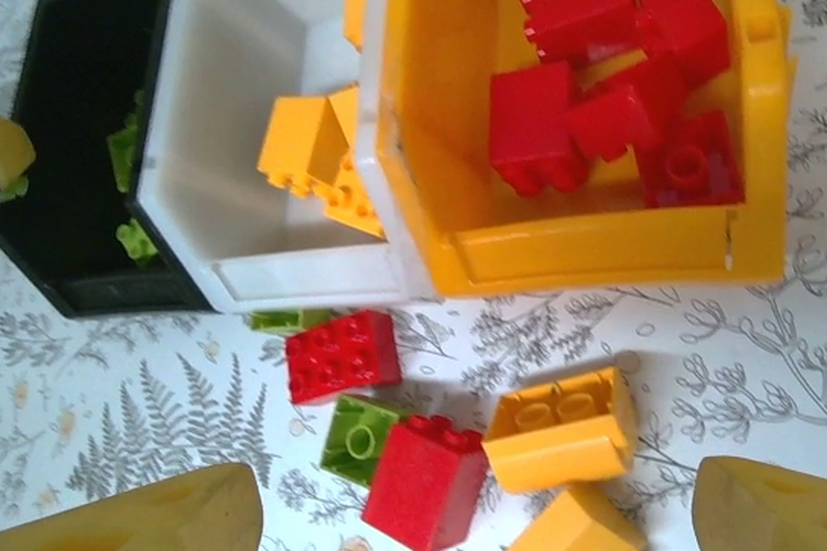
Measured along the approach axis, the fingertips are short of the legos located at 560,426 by 8.2 centimetres.
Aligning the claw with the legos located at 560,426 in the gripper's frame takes 2.9 centimetres right and 5.8 centimetres down.
